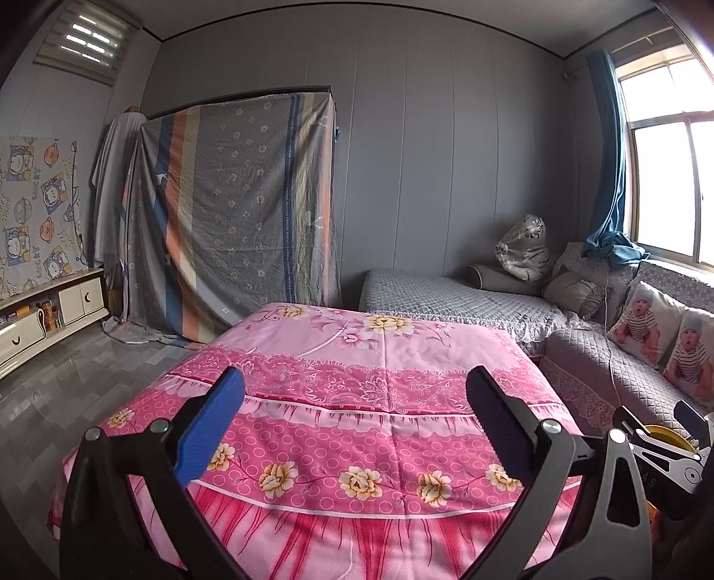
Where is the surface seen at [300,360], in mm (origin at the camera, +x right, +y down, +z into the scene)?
(-106, 132, 496)

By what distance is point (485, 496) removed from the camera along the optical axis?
0.697ft

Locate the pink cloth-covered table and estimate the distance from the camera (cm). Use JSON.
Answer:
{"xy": [384, 357], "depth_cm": 53.9}

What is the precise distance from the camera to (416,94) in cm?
172.7

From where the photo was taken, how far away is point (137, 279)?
5.127 ft

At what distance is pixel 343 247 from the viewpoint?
2055 millimetres

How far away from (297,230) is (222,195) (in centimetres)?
53.6

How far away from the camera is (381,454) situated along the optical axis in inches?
11.33

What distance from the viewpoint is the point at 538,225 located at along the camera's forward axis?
1655mm

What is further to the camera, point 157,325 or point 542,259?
point 542,259

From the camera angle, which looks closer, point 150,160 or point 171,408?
point 171,408

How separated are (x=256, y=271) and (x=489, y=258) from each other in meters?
1.749

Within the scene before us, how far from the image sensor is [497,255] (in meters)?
1.805

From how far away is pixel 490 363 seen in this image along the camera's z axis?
1.674 ft

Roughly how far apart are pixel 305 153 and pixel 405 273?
109.9cm

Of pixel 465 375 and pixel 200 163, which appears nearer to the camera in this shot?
pixel 465 375

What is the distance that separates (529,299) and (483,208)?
2.623ft

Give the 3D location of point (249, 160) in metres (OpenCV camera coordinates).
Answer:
(-0.634, -0.763, 1.403)
